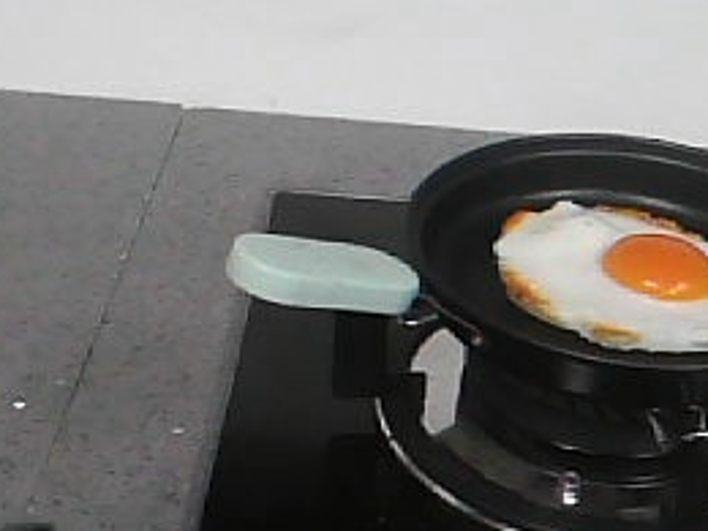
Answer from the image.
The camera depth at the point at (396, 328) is 0.524 m.
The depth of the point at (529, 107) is 0.750 m.
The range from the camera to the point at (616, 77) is 0.737 m.
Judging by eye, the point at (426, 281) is 0.453 m from the camera.
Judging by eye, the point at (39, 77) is 0.757 m from the camera.
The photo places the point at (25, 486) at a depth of 0.483 m.
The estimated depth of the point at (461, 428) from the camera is 0.497 m.
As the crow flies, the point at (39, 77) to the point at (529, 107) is 0.272 m.
